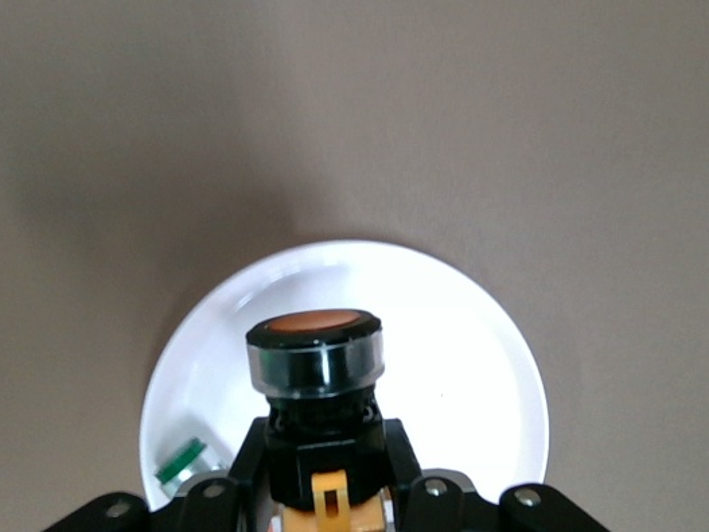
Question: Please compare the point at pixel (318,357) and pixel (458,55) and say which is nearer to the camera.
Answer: point at pixel (318,357)

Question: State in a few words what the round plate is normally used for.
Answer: Holding or serving food

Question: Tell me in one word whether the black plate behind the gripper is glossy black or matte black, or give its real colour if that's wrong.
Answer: White

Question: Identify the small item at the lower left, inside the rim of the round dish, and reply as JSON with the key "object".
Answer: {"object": "small clear container with a green cap"}

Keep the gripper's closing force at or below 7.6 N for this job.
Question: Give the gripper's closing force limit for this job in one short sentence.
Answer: The closing force limit is 7.6 N.

